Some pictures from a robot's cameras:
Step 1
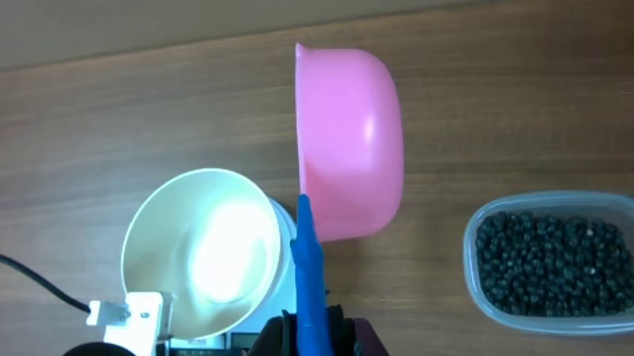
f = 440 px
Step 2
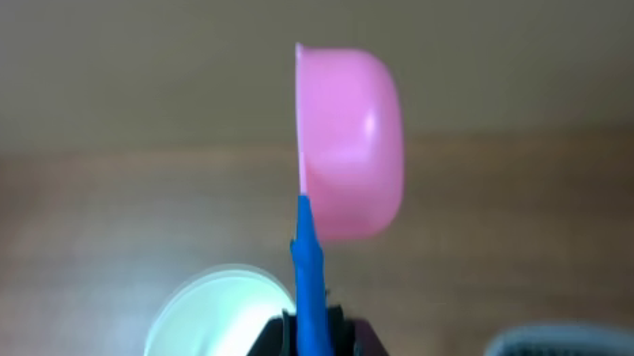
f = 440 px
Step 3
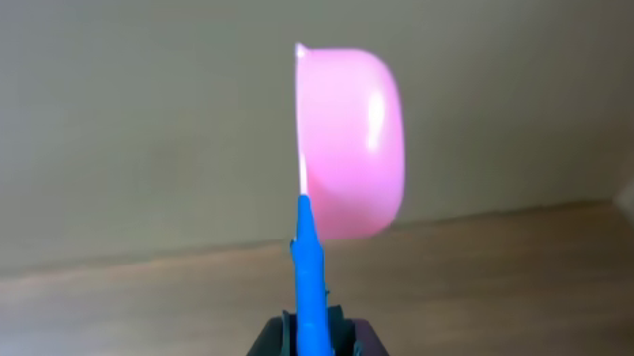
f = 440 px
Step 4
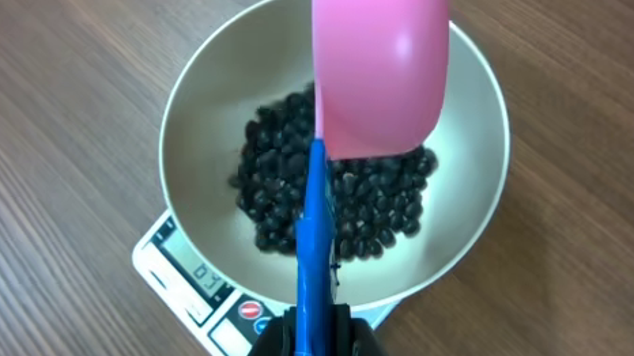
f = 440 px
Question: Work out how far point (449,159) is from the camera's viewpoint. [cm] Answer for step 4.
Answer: roughly 25.4 centimeters

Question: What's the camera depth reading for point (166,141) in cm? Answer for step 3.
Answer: roughly 51.5 centimeters

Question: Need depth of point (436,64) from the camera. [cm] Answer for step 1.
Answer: roughly 55.6 centimeters

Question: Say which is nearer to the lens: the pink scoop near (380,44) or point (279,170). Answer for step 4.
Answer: the pink scoop near (380,44)

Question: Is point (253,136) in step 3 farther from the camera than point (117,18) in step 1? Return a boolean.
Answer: false

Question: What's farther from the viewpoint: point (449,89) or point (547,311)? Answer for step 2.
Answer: point (449,89)

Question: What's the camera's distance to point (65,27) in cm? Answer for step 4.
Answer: roughly 38.1 centimeters

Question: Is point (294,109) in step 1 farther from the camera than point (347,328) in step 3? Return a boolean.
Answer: true

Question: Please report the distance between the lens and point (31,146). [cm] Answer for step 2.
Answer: roughly 81.4 centimeters

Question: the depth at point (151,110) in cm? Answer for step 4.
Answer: roughly 34.7 centimeters

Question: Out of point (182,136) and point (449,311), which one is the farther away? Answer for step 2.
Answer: point (182,136)

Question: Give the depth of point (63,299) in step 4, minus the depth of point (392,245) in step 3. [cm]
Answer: -36.4 centimeters

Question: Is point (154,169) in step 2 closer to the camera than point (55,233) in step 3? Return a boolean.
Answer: false

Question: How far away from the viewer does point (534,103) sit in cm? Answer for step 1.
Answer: roughly 50.7 centimeters

